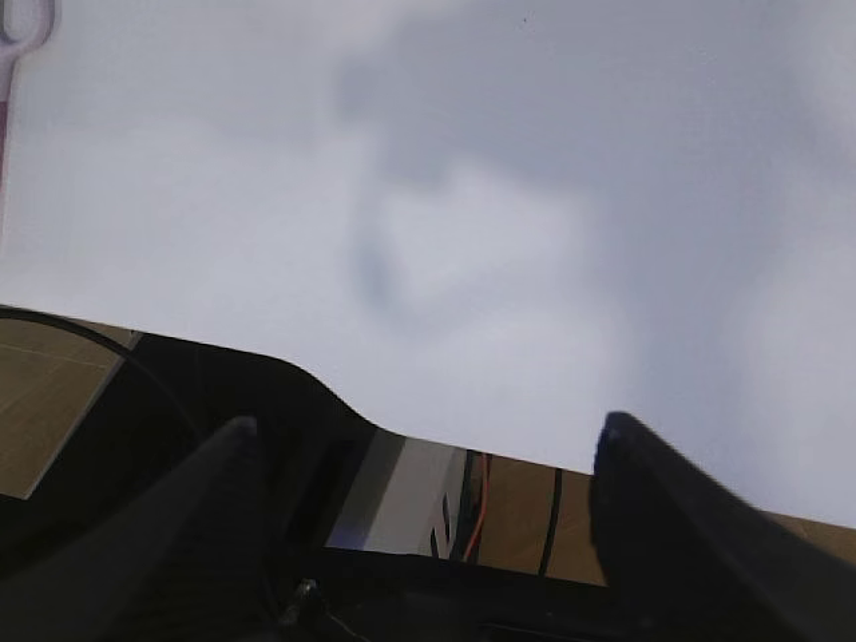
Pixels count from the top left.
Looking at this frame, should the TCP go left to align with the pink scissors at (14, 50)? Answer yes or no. Yes.
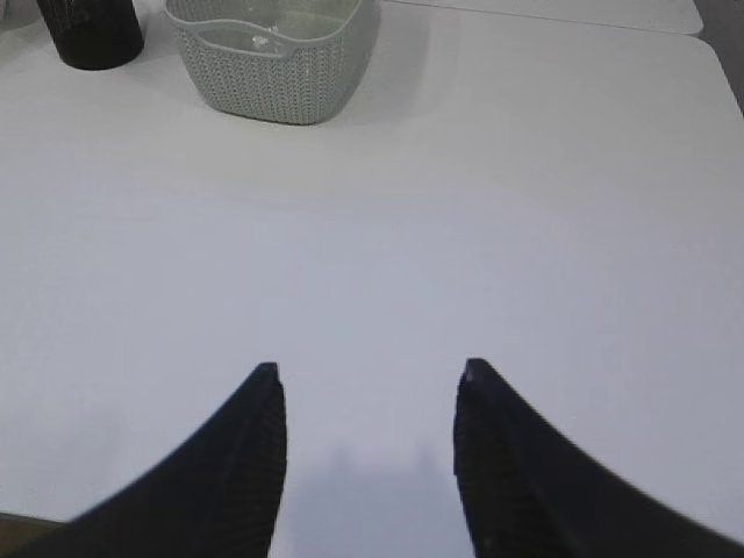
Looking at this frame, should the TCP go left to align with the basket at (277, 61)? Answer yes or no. Yes.
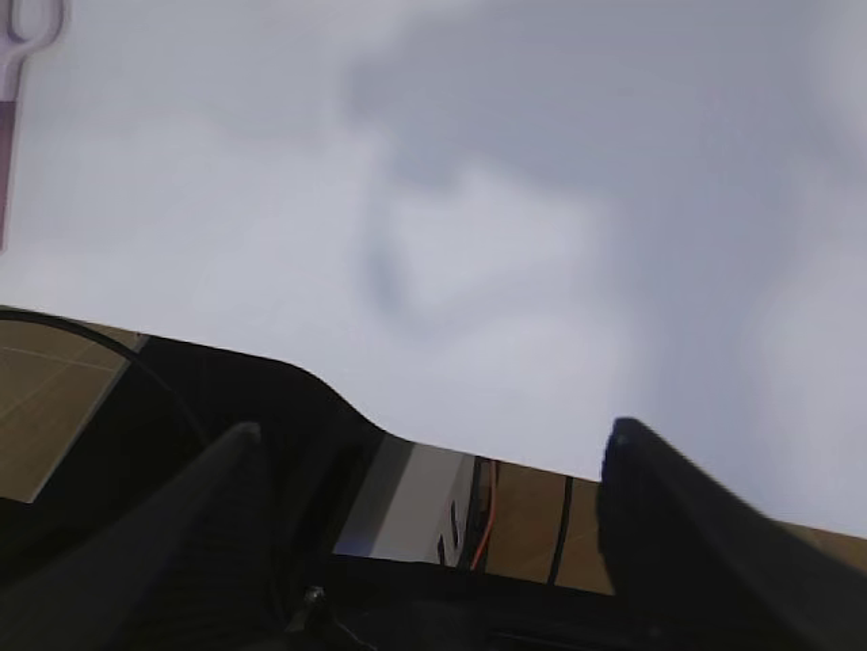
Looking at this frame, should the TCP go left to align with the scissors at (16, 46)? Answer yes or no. Yes.
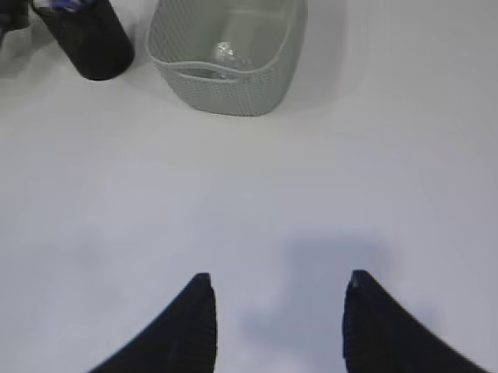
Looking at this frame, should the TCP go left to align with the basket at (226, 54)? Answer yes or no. Yes.
